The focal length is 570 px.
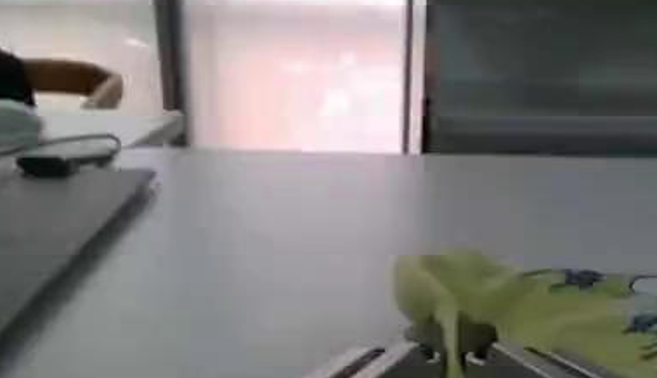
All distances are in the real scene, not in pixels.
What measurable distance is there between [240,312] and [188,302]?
0.032m

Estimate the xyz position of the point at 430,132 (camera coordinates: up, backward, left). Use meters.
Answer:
(0.104, -1.042, -0.190)

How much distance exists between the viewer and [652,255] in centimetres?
36.2

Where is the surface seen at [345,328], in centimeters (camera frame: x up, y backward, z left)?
(-7.1, -29.1, -1.0)

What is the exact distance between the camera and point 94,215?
40.3cm

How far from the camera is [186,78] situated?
5.866ft

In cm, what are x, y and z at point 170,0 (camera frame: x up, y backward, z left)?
(53.8, -171.9, 44.2)

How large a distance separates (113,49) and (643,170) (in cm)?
161.6

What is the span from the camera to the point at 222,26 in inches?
67.93

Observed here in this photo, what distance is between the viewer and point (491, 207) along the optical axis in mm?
453

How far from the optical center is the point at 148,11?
5.747 ft

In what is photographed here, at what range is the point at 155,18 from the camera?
173.0 centimetres

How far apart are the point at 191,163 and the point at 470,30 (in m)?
1.061

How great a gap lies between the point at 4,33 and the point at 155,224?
1.681 meters

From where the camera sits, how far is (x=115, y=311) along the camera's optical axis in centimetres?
31.6

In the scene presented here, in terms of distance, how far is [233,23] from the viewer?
1718 mm

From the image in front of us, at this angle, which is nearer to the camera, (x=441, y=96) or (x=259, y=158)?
(x=259, y=158)

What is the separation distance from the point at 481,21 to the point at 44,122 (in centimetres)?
107.8

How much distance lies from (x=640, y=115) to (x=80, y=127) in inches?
39.53

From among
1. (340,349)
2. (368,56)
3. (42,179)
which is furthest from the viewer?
(368,56)

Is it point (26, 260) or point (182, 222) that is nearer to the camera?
point (26, 260)

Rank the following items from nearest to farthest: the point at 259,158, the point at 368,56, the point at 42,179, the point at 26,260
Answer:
the point at 26,260
the point at 42,179
the point at 259,158
the point at 368,56
